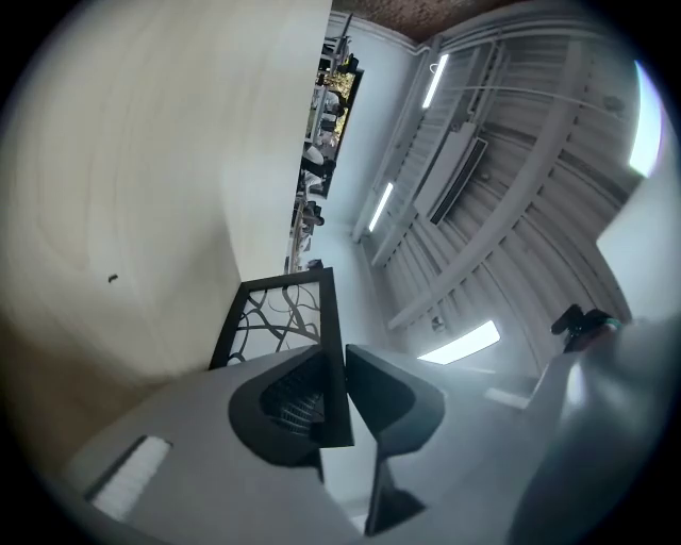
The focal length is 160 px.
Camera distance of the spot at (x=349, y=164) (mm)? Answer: 3181
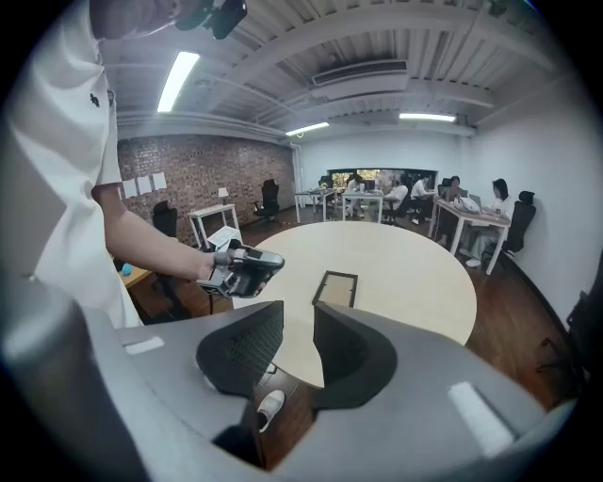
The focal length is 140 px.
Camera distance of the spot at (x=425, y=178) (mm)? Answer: 2641
